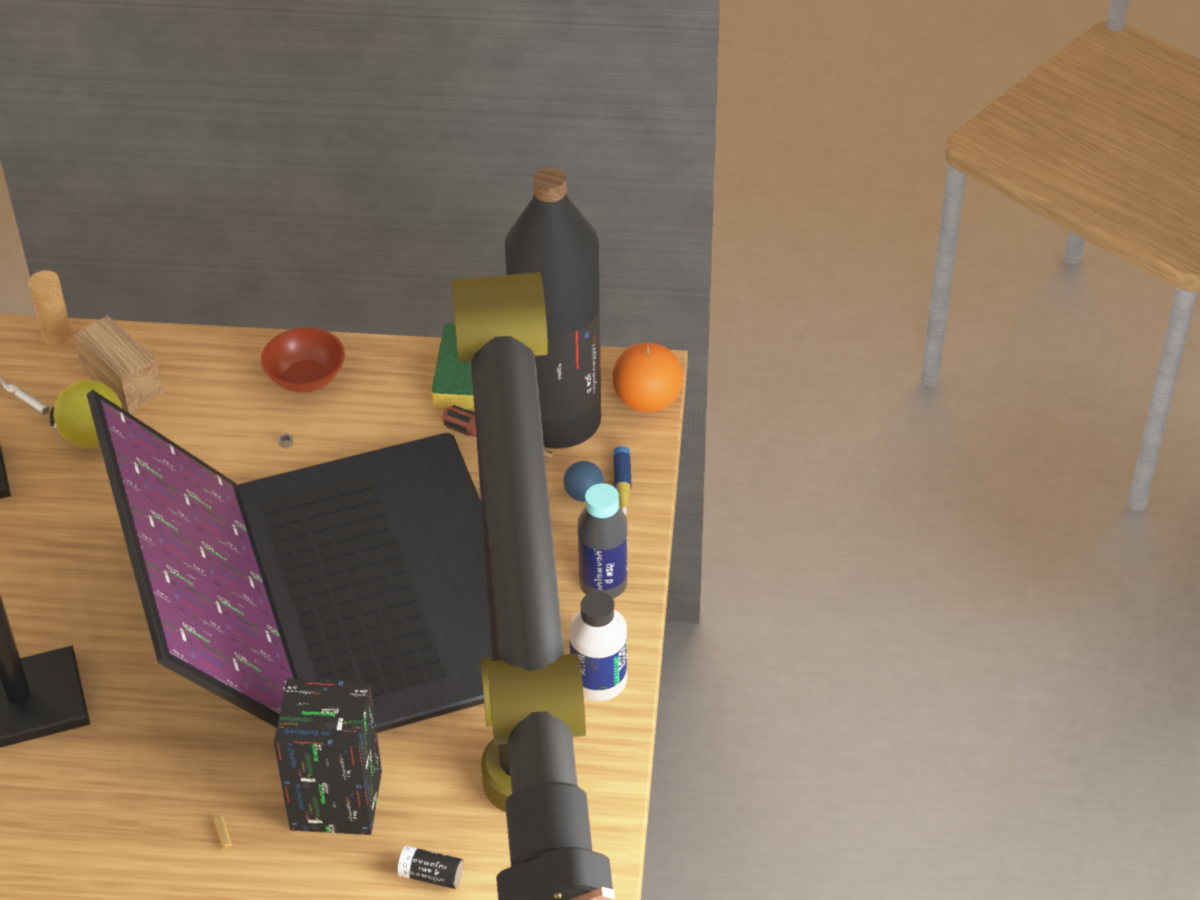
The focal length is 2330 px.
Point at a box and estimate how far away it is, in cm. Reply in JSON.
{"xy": [328, 756], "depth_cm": 191.8}
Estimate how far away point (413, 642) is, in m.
2.129
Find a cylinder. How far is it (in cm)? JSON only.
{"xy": [50, 307], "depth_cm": 238.3}
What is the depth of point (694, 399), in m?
2.941
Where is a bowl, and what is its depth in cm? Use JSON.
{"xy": [303, 359], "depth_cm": 239.7}
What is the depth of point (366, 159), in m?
2.702
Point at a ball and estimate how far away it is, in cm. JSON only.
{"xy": [581, 479], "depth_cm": 223.4}
